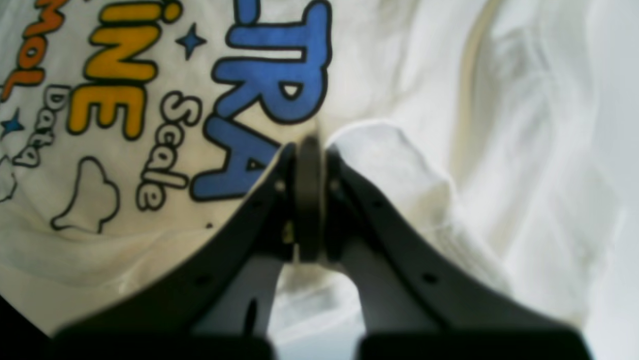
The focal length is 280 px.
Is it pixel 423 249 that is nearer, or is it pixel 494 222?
pixel 423 249

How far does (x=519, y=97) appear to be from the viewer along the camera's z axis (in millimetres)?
138

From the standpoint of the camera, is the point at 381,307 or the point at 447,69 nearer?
the point at 381,307

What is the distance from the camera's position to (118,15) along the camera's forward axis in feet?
0.70

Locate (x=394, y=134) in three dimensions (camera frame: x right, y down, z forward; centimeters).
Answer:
(3.7, -2.2, 14.0)

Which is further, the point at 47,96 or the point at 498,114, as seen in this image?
the point at 47,96

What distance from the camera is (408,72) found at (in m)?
0.15

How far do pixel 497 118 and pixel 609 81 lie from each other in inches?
2.13

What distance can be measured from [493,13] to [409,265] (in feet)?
0.51

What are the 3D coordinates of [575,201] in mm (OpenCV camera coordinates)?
(119, 10, 131)

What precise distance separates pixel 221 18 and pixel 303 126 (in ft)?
0.33

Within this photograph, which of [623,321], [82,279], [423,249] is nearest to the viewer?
[423,249]

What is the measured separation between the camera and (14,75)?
238 mm

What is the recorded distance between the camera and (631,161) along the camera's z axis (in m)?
0.13

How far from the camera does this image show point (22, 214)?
0.21 m

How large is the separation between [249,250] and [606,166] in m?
0.16

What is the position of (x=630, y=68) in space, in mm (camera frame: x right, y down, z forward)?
(148, -53, 132)

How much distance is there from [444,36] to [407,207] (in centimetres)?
9.5

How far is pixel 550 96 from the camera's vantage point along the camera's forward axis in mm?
136

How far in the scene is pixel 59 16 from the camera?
9.18 inches

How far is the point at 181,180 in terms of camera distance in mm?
183

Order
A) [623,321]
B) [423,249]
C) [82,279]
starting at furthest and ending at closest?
[82,279] → [623,321] → [423,249]

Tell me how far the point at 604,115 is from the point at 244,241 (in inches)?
6.75
